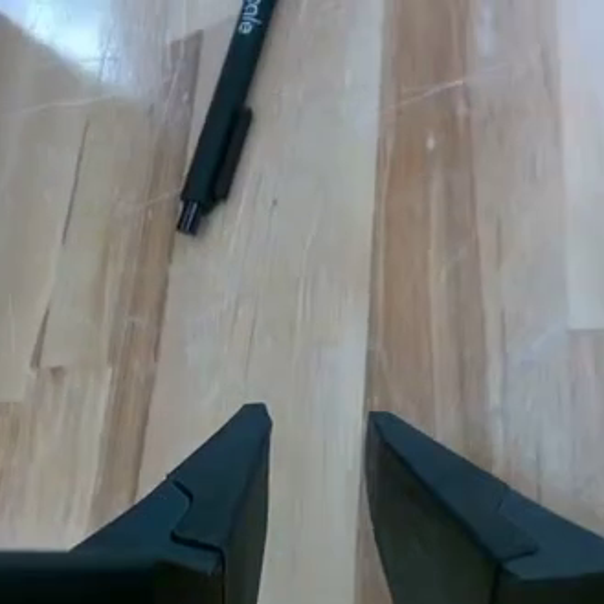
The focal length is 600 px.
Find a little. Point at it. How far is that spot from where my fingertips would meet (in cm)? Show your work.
Where the fingertips would meet: pixel (318, 439), depth ≈ 11.0 cm
Little: pixel (226, 125), depth ≈ 18.4 cm
Ahead = object depth - fingertip depth = 18.4 - 11.0 = 7.4 cm
Right of the fingertips ≈ -2.1 cm
Down from the fingertips ≈ -8.4 cm
Distance = √(ahead² + right² + down²) = √(7.4² + (-2.1)² + (-8.4)²) = 11.4 cm
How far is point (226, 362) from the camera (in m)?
0.168
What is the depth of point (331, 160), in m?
0.165
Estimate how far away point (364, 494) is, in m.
0.136
